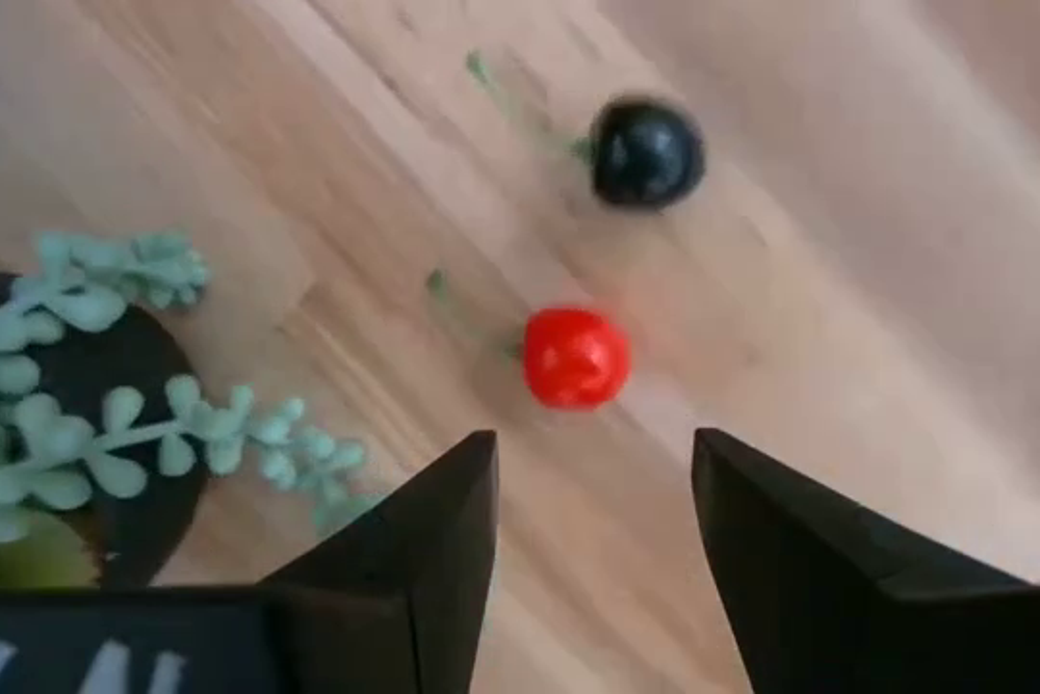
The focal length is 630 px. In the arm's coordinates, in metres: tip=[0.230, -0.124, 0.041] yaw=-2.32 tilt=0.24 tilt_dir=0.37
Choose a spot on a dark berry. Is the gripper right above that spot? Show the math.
Dark berry: at (648, 153)
Going straight down, the gripper lands at: (624, 386)
Offset right in the image ≈ 0.004 m
Offset up in the image ≈ 0.052 m
Image right, in the arm's axes = (cos(yaw), sin(yaw)) = (cos(-2.32), sin(-2.32)) = (-0.681, -0.732)
Image up, in the arm's axes = (-sin(yaw), cos(yaw)) = (0.732, -0.681)
Move = offset right × image right + offset up × image up = 0.004 × (-0.681, -0.732) + 0.052 × (0.732, -0.681) = (0.035, -0.038) m
Target = tip + move = (0.230, -0.124) + (0.035, -0.038) = (0.265, -0.162) m
Length of the move = √(0.035² + (-0.038)²) = 0.052 m
Lined up (within 0.02 m)? 0.052 ≥ 0.02, so no
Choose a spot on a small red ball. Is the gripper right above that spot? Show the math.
Small red ball: at (576, 361)
Going straight down, the gripper lands at: (624, 386)
Offset right in the image ≈ -0.010 m
Offset up in the image ≈ 0.007 m
Image right, in the arm's axes = (cos(yaw), sin(yaw)) = (cos(-2.32), sin(-2.32)) = (-0.681, -0.732)
Image up, in the arm's axes = (-sin(yaw), cos(yaw)) = (0.732, -0.681)
Move = offset right × image right + offset up × image up = -0.010 × (-0.681, -0.732) + 0.007 × (0.732, -0.681) = (0.012, 0.003) m
Target = tip + move = (0.230, -0.124) + (0.012, 0.003) = (0.242, -0.121) m
Length of the move = √(0.012² + 0.003²) = 0.012 m
Lined up (within 0.02 m)? 0.012 < 0.02, so yes
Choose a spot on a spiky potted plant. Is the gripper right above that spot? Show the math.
Spiky potted plant: at (31, 417)
Going straight down, the gripper lands at: (624, 386)
Offset right in the image ≈ -0.107 m
Offset up in the image ≈ 0.002 m
Image right, in the arm's axes = (cos(yaw), sin(yaw)) = (cos(-2.32), sin(-2.32)) = (-0.681, -0.732)
Image up, in the arm's axes = (-sin(yaw), cos(yaw)) = (0.732, -0.681)
Move = offset right × image right + offset up × image up = -0.107 × (-0.681, -0.732) + 0.002 × (0.732, -0.681) = (0.074, 0.077) m
Target = tip + move = (0.230, -0.124) + (0.074, 0.077) = (0.304, -0.047) m
Length of the move = √(0.074² + 0.077²) = 0.107 m
Lined up (within 0.02 m)? 0.107 ≥ 0.02, so no
